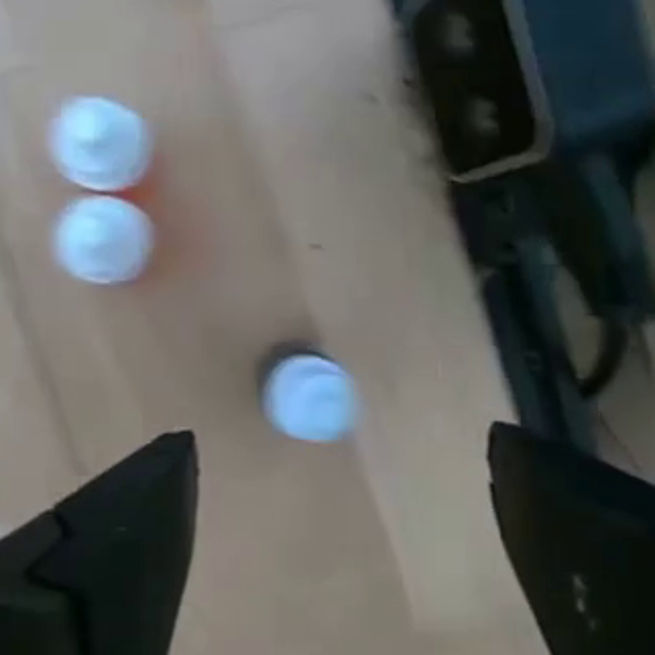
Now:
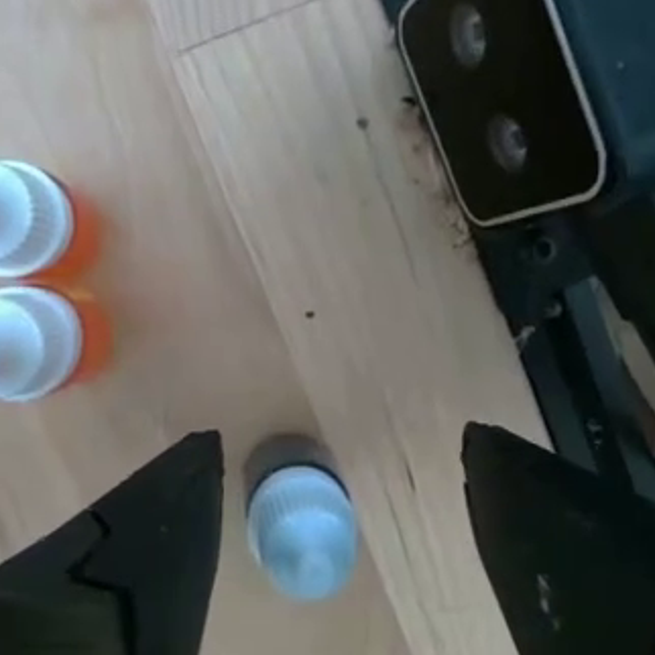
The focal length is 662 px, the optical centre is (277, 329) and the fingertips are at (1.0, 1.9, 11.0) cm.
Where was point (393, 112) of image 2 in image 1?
[393, 91]
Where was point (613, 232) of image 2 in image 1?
[558, 197]
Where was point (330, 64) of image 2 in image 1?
[345, 48]
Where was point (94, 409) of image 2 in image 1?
[141, 308]
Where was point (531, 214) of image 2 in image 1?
[496, 173]
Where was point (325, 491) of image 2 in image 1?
[326, 372]
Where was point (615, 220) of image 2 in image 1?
[558, 186]
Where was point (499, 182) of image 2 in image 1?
[471, 145]
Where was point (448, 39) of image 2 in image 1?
[439, 35]
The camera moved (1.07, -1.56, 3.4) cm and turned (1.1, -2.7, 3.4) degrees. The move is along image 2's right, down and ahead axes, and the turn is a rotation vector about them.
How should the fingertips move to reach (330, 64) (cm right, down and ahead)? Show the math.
Match in image 1: (345, 48)
Lens distortion: small
Corrected for the turn = (345, 48) rotated by (-1.1, 2.7, -3.4) degrees = (360, 57)
Parallax in x = 360 - 330 = 30 px
Pixels from centre = 360 - 277 = 83 px
Depth = (focal length * move right - pixels from centre * move ahead) / parallax = (662 * 1.07 - 83 * 3.4) / 30 = (708.34 - 282.2) / 30 = 426.14 / 30 = 14.2 cm
Right of the camera = (x - centre x) * depth / focal length = (330 - 277) * 14.2 / 662 = 1.1 cm
Down from the camera = (y - centre y) * depth / focal length = (64 - 329) * 14.2 / 662 = -5.7 cm
From the fingertips = (right, down, depth) - fingertips = (1.1, -5.7, 14.2) - (1.0, 1.9, 11.0) = (0.1, -7.6, 3.2) cm
Would the fingertips close on that exact spot? no
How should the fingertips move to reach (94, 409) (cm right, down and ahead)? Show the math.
Match in image 1: (141, 308)
Lens distortion: small
Corrected for the turn = (141, 308) rotated by (-1.1, 2.7, -3.4) degrees = (173, 328)
Parallax in y = 328 - 409 = -81 px
Pixels from centre = 328 - 329 = -1 px
Depth = (focal length * move down - pixels from centre * move ahead) / parallax = (662 * (-1.56) - (-1) * 3.4) / (-81) = (-1032.72 - (-3.4)) / (-81) = -1029.32 / (-81) = 12.7 cm
Right of the camera = (x - centre x) * depth / focal length = (94 - 277) * 12.7 / 662 = -3.5 cm
Down from the camera = (y - centre y) * depth / focal length = (409 - 329) * 12.7 / 662 = 1.5 cm
From the fingertips = (right, down, depth) - fingertips = (-3.5, 1.5, 12.7) - (1.0, 1.9, 11.0) = (-4.5, -0.4, 1.7) cm
Would the fingertips close on that exact spot? no
